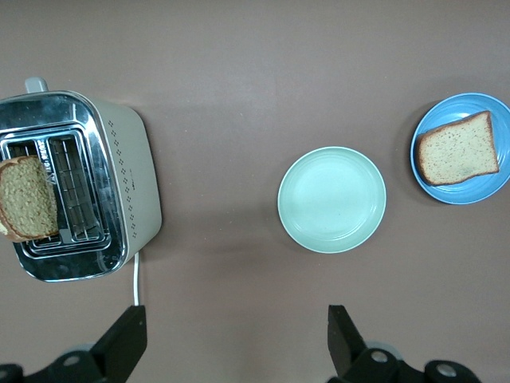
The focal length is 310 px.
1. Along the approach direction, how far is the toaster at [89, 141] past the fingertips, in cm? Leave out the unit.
23.2
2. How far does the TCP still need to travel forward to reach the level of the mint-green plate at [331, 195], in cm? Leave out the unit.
42.2
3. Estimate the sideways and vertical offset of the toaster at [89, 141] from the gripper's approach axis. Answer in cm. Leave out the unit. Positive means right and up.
(-20.2, 10.9)
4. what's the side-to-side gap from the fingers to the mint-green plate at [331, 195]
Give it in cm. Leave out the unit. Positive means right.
14.9
